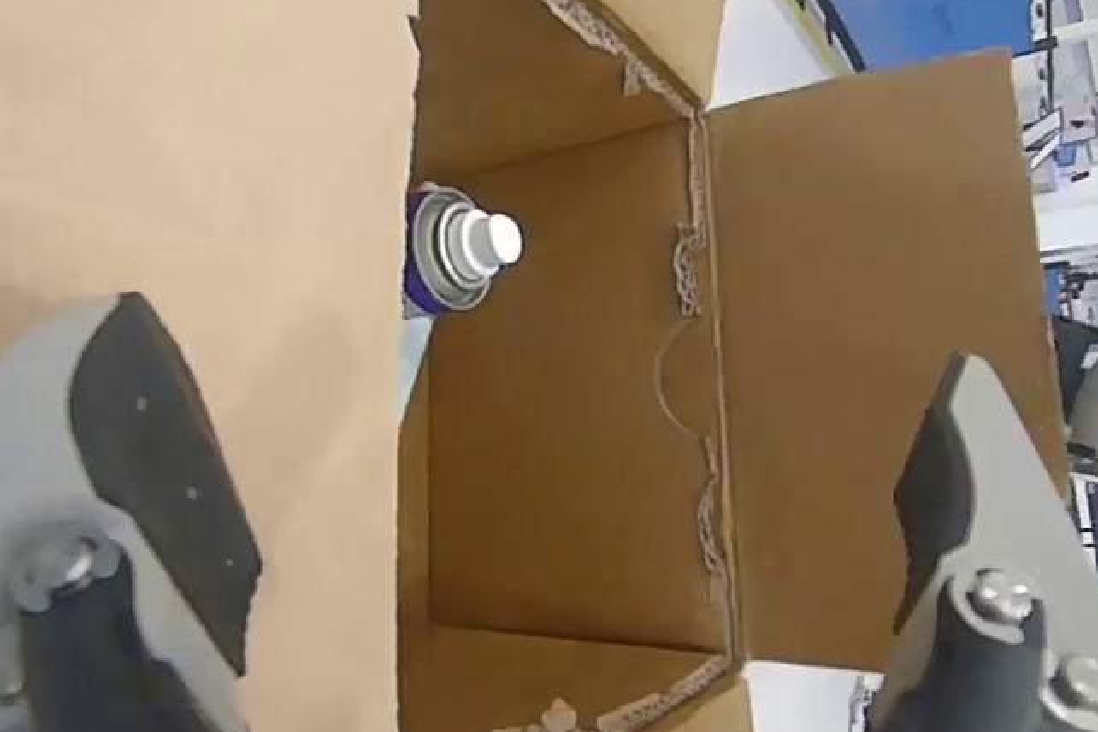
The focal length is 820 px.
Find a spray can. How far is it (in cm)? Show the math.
Pixel: (460, 252)
Edges: (460, 312), (465, 194)
Apparent span = √((465 - 460)² + (312 - 194)²) = 118 px
Actual span ≈ 4.1 cm
Depth = focal length × actual span / apparent span = 820 × 4.1 / 118 = 28.5 cm
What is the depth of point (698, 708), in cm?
29.9
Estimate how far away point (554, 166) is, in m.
0.396
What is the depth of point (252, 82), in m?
0.152
